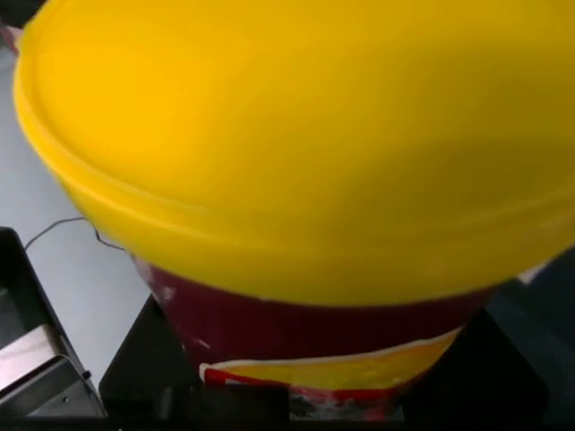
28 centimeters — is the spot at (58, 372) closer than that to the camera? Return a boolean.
false

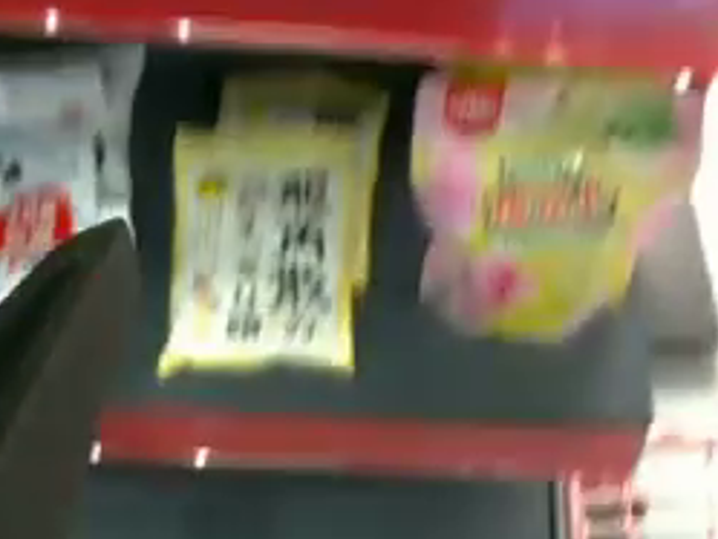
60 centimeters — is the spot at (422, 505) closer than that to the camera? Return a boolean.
false

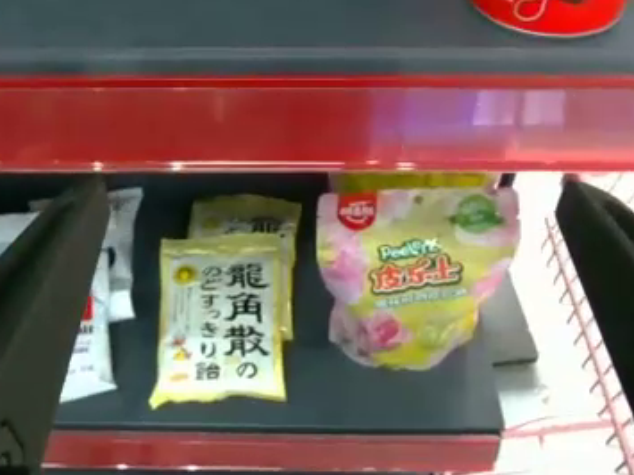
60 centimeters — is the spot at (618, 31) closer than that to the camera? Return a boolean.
true

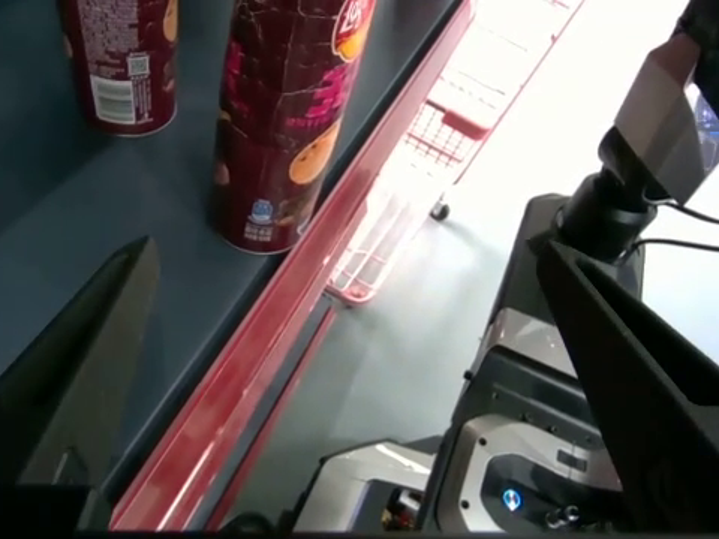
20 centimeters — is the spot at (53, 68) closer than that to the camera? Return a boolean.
false

